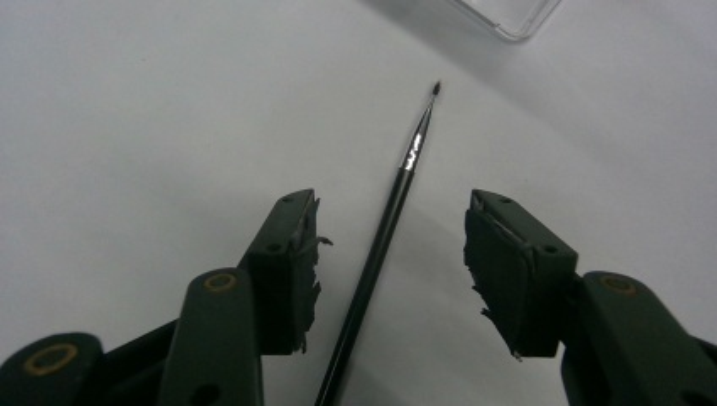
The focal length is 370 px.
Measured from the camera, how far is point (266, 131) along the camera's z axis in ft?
0.460

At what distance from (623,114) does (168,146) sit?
6.88 inches

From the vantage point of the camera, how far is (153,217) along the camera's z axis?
0.450 ft

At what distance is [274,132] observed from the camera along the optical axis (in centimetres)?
14.0

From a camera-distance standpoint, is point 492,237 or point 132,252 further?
point 132,252

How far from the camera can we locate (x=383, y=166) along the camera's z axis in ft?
0.454

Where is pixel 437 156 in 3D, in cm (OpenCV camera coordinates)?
(3.0, -1.7, 13.9)

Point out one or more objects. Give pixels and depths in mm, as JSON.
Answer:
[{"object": "thin brush", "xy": [384, 229], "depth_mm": 134}]

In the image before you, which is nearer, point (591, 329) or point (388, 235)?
point (591, 329)

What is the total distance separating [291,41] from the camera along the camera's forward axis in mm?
144

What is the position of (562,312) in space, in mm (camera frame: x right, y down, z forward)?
(40, 22, 72)

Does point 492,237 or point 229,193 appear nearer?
point 492,237

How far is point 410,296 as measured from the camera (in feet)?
0.435

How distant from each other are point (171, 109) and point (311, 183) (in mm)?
62

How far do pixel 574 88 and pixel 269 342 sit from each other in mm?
142

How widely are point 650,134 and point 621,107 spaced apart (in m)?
0.015

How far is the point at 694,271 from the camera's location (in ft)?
0.436

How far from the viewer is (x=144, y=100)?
0.142m
